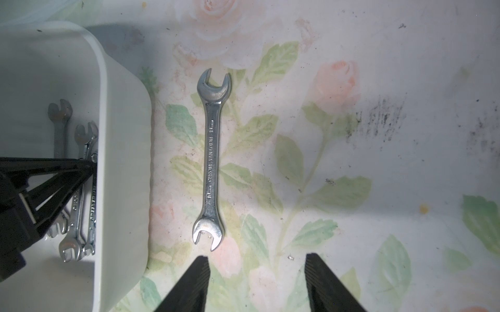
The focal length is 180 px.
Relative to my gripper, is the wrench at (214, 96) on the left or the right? left
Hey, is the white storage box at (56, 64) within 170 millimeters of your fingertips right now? no
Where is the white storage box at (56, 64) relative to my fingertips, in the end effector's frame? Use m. left 0.201 meters; up 0.090 meters; forward 0.137 meters
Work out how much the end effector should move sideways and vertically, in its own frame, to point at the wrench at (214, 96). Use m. left 0.039 meters; up 0.062 meters
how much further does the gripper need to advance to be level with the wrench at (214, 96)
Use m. 0.126 meters
